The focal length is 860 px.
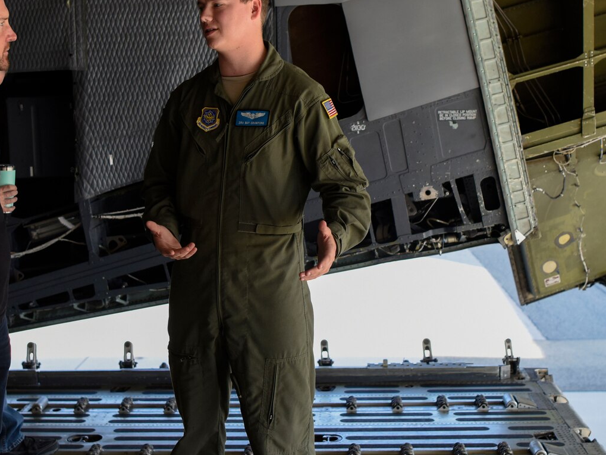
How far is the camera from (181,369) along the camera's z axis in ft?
9.00

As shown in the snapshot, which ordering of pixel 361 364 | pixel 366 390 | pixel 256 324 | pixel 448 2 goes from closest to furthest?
pixel 256 324
pixel 448 2
pixel 366 390
pixel 361 364

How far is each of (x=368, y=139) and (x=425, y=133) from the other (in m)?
0.29

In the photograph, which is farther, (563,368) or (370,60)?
(563,368)

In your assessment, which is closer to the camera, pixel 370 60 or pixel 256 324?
pixel 256 324

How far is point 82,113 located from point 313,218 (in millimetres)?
1232

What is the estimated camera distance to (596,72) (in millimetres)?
5255

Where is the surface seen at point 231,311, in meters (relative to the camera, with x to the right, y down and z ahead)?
(-0.21, 0.25, 2.65)

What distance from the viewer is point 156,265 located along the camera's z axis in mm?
4581

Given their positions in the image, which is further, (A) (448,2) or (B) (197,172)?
(A) (448,2)

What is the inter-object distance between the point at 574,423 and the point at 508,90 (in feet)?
5.67

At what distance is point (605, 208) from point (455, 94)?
1714 millimetres

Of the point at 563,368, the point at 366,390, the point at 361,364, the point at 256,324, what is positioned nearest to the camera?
the point at 256,324

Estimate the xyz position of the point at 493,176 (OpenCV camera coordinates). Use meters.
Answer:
(0.98, -0.26, 4.37)

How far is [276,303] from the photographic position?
262 cm

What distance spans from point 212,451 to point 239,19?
1.35m

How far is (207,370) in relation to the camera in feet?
8.96

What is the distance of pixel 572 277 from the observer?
5.53 metres

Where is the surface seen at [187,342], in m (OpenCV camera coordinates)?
(-0.35, 0.35, 2.72)

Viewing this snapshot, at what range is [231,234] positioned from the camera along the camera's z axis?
8.69 ft

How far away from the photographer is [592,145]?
5115mm

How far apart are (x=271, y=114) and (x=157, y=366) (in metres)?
3.61

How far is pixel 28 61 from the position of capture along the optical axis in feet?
14.4
